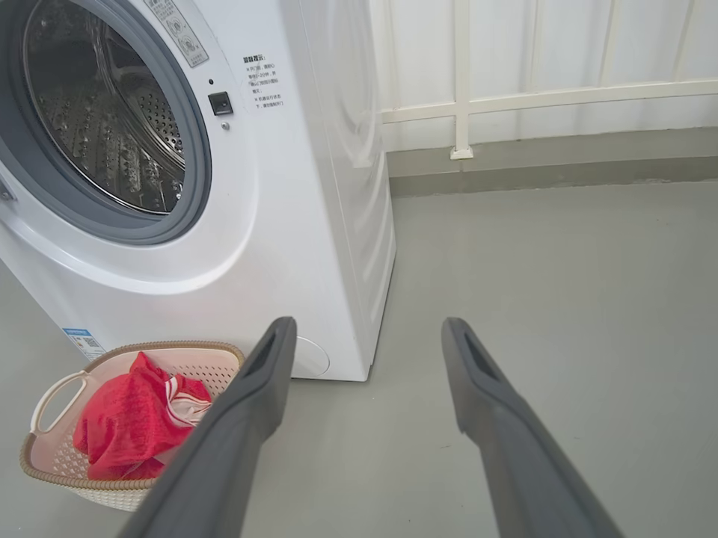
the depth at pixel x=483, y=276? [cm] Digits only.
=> 74.3
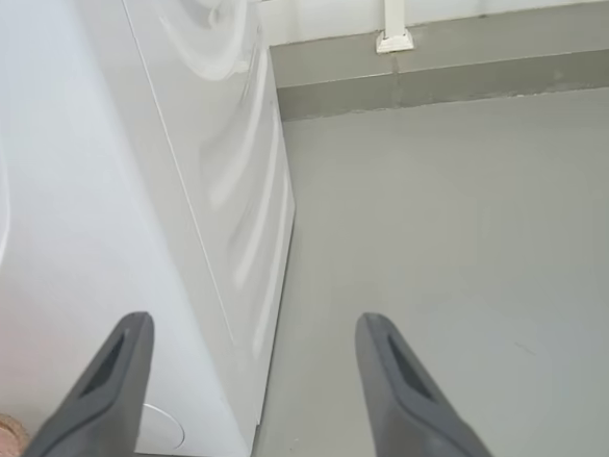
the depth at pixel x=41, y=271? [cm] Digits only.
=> 31.0
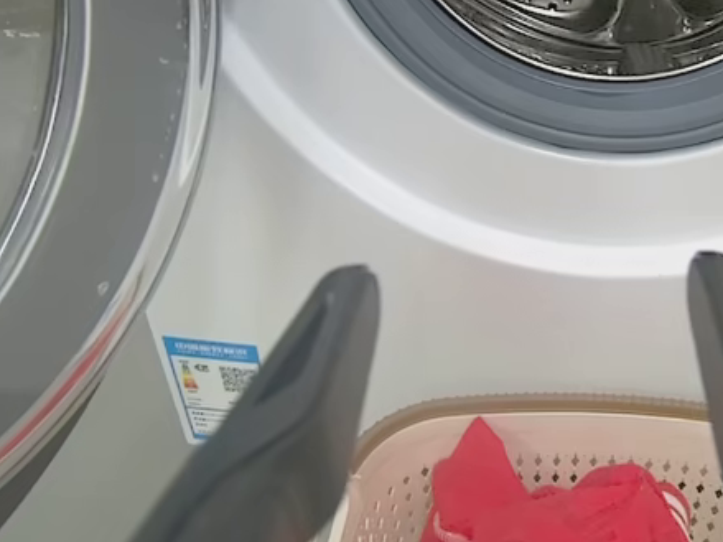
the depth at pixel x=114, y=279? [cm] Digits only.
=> 26.5
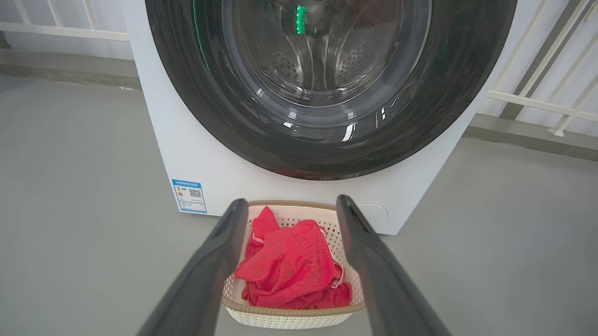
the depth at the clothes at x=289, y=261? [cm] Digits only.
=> 34.7
